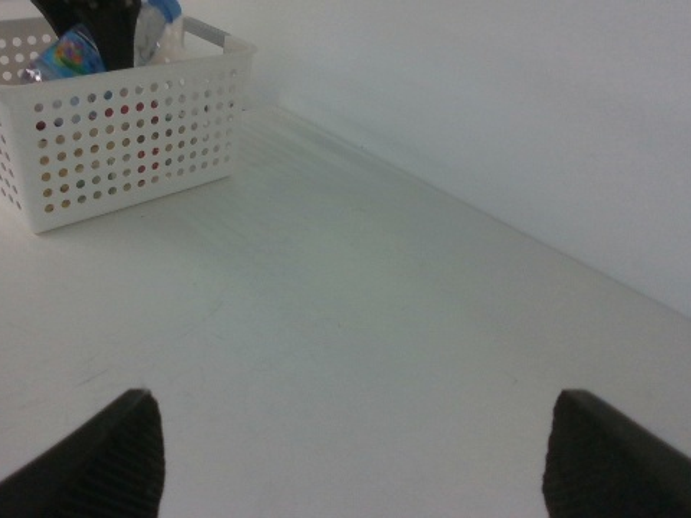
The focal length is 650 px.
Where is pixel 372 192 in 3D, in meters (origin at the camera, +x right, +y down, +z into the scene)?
(0.031, -0.077, 0.753)

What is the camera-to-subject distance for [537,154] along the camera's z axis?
68.6 centimetres

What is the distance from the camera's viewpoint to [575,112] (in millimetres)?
644

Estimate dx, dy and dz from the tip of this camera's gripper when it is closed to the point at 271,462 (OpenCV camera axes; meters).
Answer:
(-0.050, 0.099, 0.299)

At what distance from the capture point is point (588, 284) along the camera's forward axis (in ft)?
2.138

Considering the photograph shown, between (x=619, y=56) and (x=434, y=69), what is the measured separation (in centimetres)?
21.0

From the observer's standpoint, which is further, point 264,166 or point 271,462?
point 264,166

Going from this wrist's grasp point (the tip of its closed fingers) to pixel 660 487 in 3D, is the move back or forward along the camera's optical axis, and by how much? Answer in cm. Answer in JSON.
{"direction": "back", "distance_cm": 3.3}

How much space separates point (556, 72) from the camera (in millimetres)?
643

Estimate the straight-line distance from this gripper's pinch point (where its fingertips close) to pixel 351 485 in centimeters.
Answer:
31.3

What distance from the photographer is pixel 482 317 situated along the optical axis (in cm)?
58.2

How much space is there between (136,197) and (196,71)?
14.0 centimetres

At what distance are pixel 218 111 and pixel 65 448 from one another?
2.016 feet

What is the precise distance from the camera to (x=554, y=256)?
2.250 feet

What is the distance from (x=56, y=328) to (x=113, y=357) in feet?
0.184

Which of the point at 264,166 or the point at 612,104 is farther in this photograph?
the point at 264,166

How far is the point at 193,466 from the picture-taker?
0.407m

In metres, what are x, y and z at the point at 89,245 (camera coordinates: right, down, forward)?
(-0.233, -0.012, 0.589)

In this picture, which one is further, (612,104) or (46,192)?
(612,104)

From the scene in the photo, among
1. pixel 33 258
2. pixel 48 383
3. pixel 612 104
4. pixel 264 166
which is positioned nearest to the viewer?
pixel 48 383

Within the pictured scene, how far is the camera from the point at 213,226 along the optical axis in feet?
2.119

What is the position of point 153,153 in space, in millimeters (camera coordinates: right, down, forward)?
(-189, -104, 637)

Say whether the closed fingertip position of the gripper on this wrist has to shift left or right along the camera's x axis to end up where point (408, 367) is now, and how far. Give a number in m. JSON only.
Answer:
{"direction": "right", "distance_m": 0.046}

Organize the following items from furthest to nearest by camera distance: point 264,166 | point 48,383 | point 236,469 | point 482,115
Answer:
point 264,166 > point 482,115 > point 48,383 > point 236,469

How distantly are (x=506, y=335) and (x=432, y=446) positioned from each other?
15.2 cm

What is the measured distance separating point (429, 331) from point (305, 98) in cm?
47.8

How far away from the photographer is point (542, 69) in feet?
2.142
